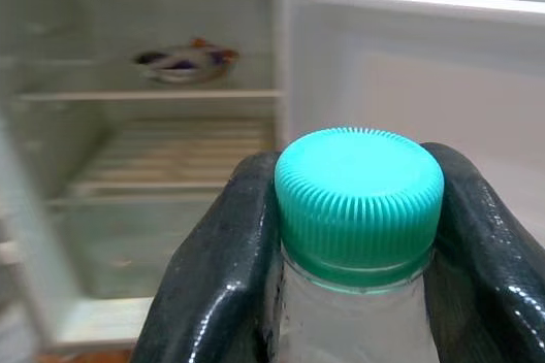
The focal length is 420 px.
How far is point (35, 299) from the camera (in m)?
0.641
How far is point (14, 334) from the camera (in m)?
0.960
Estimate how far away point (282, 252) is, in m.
0.073
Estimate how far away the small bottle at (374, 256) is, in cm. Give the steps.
Physical size ≈ 2.5 cm
Edges: (285, 256), (429, 256)
Size in the image = 429 - 285 = 144 px
Depth = focal length * physical size / size in the image = 420 * 2.5 / 144 = 7.3 cm
